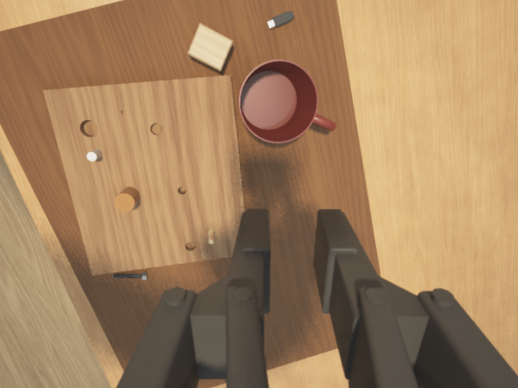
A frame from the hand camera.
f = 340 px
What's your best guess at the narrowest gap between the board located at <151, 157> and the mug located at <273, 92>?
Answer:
6 millimetres
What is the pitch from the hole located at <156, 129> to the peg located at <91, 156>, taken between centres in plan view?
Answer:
69 millimetres
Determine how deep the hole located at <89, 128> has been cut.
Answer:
11 millimetres
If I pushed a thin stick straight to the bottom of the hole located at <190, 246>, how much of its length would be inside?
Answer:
9 millimetres
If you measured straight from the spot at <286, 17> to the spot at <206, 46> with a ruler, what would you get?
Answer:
94 millimetres
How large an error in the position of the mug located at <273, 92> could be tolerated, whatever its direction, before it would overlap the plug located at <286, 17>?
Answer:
41 millimetres
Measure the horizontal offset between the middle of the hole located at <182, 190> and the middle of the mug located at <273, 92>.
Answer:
143 millimetres
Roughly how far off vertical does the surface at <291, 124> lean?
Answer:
7°
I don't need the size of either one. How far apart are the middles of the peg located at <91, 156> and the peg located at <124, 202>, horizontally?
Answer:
57 millimetres
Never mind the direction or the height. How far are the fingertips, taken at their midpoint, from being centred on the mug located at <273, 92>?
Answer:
53 millimetres
